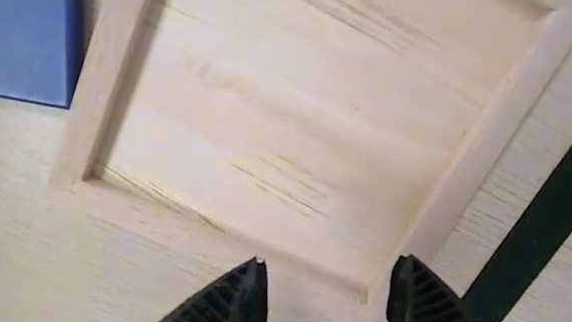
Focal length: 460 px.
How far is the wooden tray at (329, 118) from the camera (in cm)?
14.2
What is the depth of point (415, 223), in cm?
15.3
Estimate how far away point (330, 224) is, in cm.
15.5
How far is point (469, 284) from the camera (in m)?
0.163
